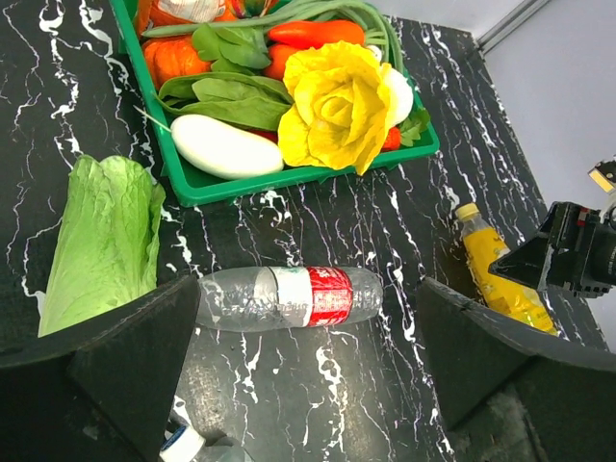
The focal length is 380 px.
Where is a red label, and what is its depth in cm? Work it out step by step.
Pixel: (332, 291)
Edge pixels: (329, 325), (330, 268)
Size in pixels = sqrt((330 - 329)^2 + (325 - 268)^2) = 57 px
Physical size: about 5.8 cm
Depth = focal length * physical size / size in pixels = 380 * 5.8 / 57 = 38.7 cm
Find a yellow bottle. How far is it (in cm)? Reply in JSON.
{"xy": [518, 302], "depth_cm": 50.3}
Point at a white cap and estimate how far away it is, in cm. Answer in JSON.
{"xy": [185, 443], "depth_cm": 28.9}
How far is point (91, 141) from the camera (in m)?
0.371
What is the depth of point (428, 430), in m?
0.451
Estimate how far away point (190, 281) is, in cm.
14.0
